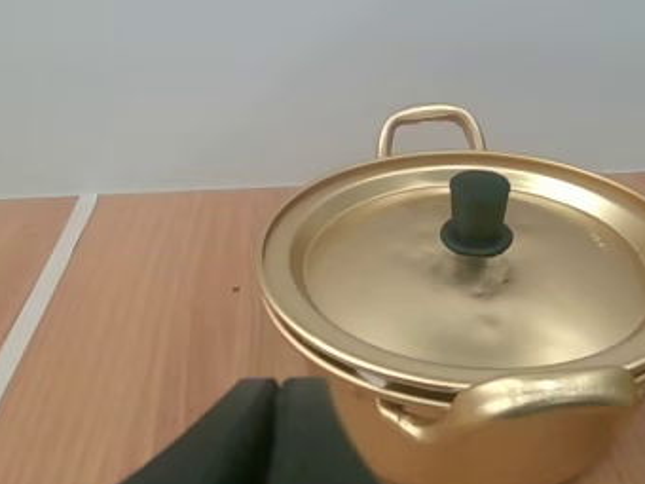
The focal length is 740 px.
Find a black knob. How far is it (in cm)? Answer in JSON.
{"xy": [477, 213], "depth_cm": 27.5}
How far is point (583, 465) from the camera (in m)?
0.273
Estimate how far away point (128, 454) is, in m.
0.299
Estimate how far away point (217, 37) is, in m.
0.439
